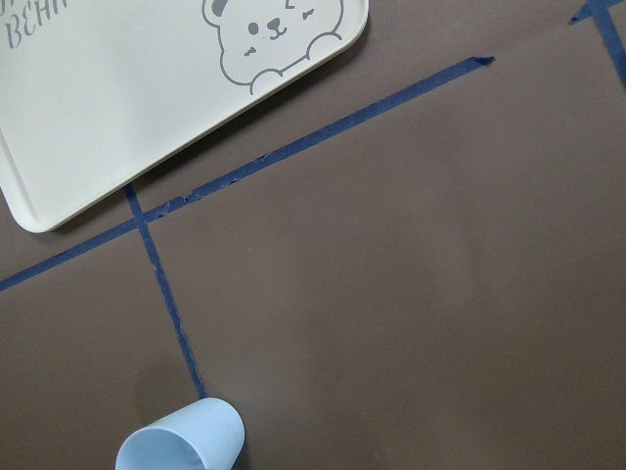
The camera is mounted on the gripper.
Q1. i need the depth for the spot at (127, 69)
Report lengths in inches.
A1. Maybe 16.1 in.

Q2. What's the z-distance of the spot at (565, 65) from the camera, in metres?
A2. I'd say 0.317 m.

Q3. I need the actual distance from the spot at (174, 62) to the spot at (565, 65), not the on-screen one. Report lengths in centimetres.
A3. Looks like 31.1 cm.

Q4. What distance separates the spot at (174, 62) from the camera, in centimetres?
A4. That's 39.6 cm.

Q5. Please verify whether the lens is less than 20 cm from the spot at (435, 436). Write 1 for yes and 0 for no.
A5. 0

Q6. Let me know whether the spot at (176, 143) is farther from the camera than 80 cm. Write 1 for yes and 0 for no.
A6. 0

